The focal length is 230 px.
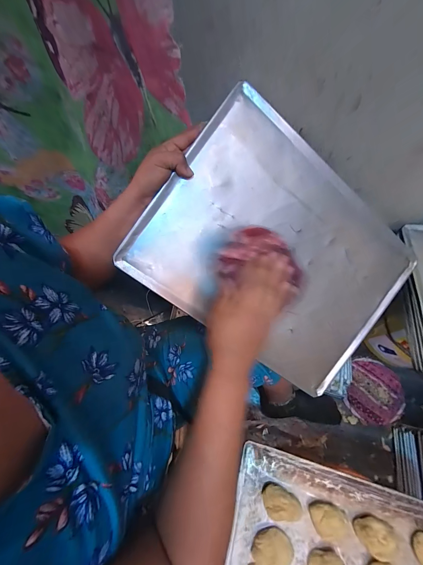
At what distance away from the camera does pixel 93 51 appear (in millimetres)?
254

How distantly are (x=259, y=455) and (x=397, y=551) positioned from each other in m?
0.243

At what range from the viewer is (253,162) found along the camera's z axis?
34.4cm

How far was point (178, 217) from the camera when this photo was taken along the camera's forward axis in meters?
0.339

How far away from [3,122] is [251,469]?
2.355 ft

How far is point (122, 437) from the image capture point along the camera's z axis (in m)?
0.246

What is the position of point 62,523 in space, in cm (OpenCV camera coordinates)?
(-10.9, 17.4, 17.2)

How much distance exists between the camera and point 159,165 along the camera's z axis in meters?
0.298

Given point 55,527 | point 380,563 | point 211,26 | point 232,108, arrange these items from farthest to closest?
point 380,563
point 232,108
point 211,26
point 55,527

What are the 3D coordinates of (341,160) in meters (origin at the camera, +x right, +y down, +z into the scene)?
(0.243, -0.230, 0.424)

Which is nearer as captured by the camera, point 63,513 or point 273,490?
point 63,513

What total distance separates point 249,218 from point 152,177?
15.6 cm

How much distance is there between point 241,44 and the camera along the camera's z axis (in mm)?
295

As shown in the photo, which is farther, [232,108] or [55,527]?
[232,108]

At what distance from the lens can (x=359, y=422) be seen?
738 mm

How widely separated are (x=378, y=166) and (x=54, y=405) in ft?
1.929

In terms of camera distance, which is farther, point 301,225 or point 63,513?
point 301,225

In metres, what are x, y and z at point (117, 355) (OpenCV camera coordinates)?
(-0.108, 0.083, 0.264)

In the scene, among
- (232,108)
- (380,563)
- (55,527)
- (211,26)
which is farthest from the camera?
(380,563)

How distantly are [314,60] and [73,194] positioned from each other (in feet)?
1.684

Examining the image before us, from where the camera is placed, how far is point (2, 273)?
0.184m

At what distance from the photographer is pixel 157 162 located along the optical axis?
297mm

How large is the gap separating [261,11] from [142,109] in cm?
18.5
